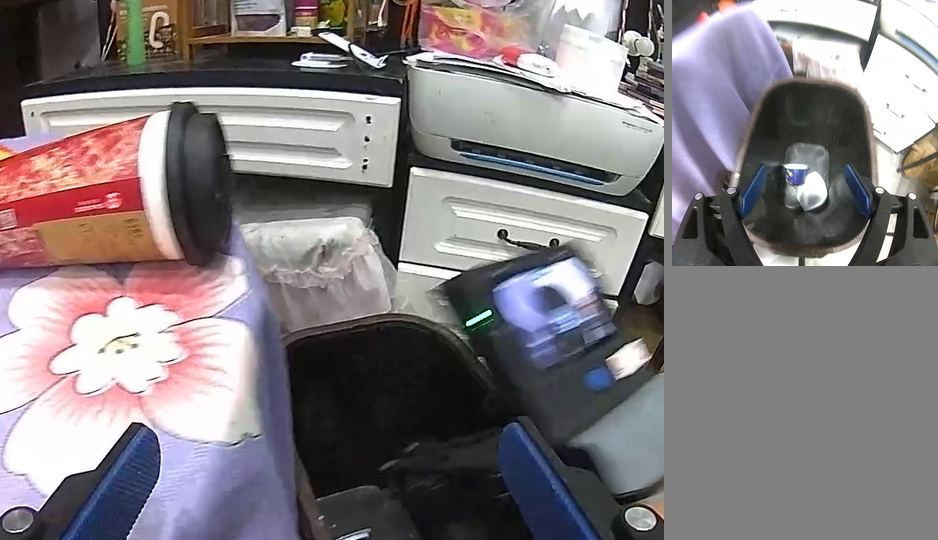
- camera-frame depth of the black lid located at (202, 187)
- Depth: 21.2 centimeters.
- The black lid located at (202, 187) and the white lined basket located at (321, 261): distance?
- About 57.6 centimeters apart.
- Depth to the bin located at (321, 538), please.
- It's 27.3 centimeters away.
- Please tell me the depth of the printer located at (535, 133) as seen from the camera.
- The depth is 60.4 centimeters.
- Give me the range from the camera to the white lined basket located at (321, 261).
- That's 78.6 centimeters.
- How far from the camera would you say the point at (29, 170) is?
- Roughly 20.3 centimeters.
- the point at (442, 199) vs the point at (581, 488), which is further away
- The point at (442, 199) sits farther back.
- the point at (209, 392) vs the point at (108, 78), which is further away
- The point at (108, 78) is further away.
